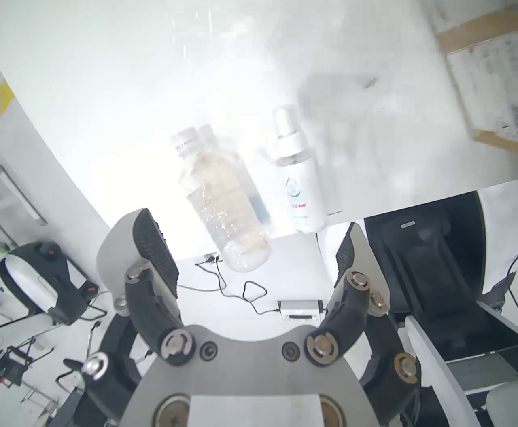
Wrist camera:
Q: Which item is bigger in physical size, the bottle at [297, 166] or the small metal fitting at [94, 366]?
A) the bottle
B) the small metal fitting
A: A)
Q: The small metal fitting is the target. Does the bottle need to go farther from the camera or closer to it to reach it? Choose one.
A) closer
B) farther
A: A)
Q: Taking the bottle as reference, does the small metal fitting lie to the right or left of it in the picture?
A) right
B) left
A: B)
Q: Say whether the small metal fitting appears up or down from the bottle in the image.
A) up
B) down
A: B)
